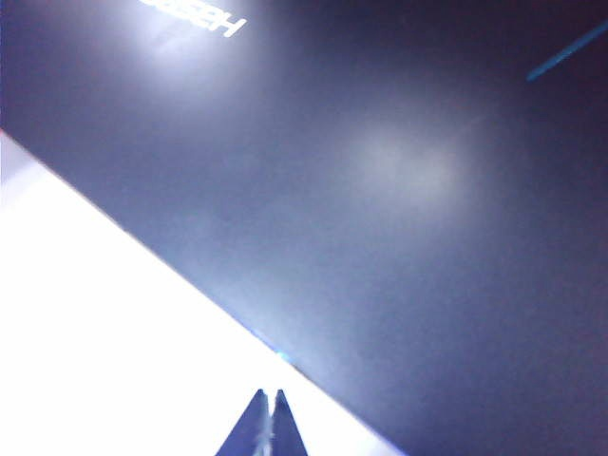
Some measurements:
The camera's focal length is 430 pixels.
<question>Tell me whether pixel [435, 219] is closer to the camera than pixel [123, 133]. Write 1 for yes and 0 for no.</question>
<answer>1</answer>
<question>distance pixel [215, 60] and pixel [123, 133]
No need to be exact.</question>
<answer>~0.04 metres</answer>
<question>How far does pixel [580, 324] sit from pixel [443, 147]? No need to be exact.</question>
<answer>~0.05 metres</answer>
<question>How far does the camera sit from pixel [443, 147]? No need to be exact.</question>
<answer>~0.12 metres</answer>
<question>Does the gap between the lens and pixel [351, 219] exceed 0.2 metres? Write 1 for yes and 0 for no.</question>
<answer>0</answer>
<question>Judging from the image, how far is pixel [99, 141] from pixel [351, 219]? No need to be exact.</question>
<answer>~0.09 metres</answer>
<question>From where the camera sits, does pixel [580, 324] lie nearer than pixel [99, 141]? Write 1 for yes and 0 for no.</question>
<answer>1</answer>
